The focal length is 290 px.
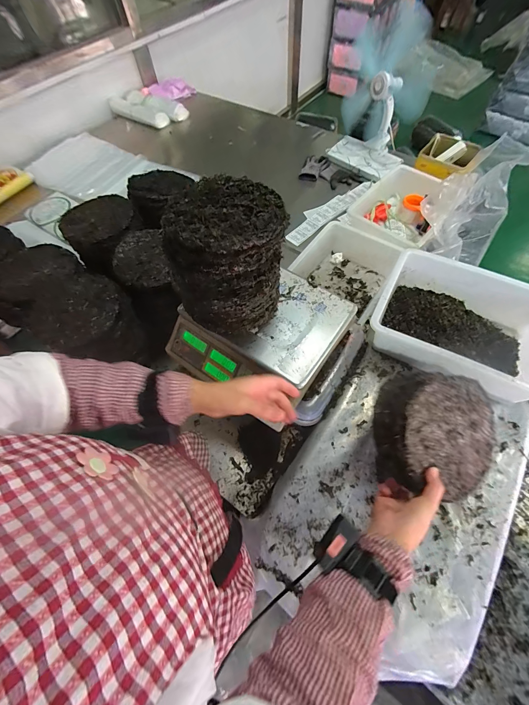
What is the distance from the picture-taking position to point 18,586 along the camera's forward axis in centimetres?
17.8

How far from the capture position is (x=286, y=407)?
474 mm

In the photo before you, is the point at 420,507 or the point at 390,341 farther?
the point at 390,341

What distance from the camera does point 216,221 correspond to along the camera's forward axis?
45.1 cm

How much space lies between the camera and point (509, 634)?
1.677 ft

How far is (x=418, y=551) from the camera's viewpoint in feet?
1.650

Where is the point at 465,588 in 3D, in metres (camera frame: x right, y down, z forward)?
(0.332, 0.390, 0.475)

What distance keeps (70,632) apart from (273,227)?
1.566 feet

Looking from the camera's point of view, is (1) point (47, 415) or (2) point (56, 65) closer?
(1) point (47, 415)

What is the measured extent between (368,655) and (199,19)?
2.789m

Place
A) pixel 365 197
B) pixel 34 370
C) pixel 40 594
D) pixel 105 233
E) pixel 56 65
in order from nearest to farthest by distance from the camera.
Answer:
1. pixel 40 594
2. pixel 34 370
3. pixel 105 233
4. pixel 365 197
5. pixel 56 65

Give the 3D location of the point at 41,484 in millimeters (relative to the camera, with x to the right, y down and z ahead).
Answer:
(-179, 106, 230)

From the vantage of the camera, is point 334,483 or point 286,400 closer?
point 286,400

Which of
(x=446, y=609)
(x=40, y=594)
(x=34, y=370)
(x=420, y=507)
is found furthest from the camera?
(x=446, y=609)

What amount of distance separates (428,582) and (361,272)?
0.833 meters

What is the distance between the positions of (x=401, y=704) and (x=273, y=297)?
100.8 cm

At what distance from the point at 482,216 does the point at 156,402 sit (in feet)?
4.250

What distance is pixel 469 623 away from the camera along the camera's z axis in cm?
45.6

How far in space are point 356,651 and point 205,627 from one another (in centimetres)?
17.8

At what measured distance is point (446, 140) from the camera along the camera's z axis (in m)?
1.158

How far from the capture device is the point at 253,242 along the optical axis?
1.388 ft

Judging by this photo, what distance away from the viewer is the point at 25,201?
1282mm

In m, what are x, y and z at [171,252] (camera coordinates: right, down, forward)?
(-0.155, -0.165, 0.477)
